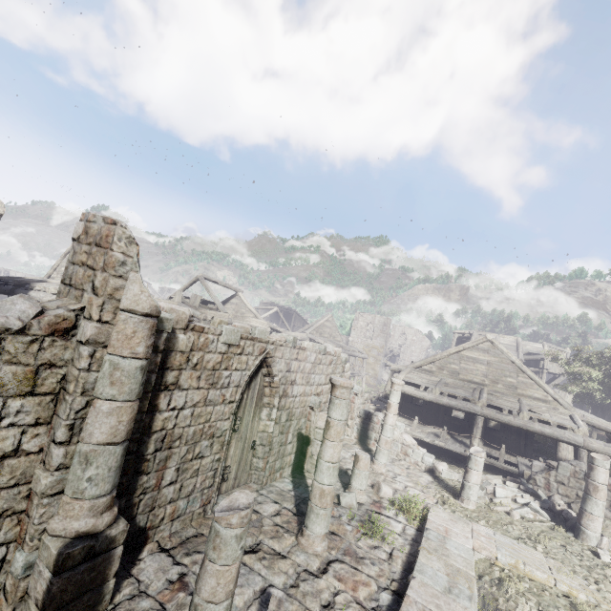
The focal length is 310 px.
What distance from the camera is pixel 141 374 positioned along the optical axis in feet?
15.9

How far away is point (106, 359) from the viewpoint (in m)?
4.59

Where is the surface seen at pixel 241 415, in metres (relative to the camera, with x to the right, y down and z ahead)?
(-1.83, 3.13, 8.67)

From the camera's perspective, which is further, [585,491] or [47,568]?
[585,491]

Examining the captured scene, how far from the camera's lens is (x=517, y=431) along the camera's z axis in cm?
1695

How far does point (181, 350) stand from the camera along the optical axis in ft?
20.2

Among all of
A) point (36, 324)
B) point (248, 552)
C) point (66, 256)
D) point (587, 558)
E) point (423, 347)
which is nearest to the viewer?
point (36, 324)

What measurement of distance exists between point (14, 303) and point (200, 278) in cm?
2369

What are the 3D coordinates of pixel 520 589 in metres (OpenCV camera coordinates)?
(5.30, 7.00, 7.53)

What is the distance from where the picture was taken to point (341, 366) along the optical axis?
1409cm

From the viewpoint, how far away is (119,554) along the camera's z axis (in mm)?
4832

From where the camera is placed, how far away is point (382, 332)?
5066cm

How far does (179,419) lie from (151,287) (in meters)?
77.1

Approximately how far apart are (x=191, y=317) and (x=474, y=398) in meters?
16.0

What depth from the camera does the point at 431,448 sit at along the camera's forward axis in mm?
18562

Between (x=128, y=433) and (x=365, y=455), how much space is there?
25.9 ft

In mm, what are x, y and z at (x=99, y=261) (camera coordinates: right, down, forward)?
(-3091, -667, 4590)

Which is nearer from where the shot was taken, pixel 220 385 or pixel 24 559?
pixel 24 559

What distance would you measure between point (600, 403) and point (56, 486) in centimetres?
3374

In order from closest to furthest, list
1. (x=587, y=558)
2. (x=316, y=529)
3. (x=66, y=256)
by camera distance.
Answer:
(x=316, y=529), (x=587, y=558), (x=66, y=256)

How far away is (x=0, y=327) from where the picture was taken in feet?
12.3

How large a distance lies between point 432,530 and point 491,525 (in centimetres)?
326

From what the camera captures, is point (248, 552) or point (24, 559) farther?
point (248, 552)
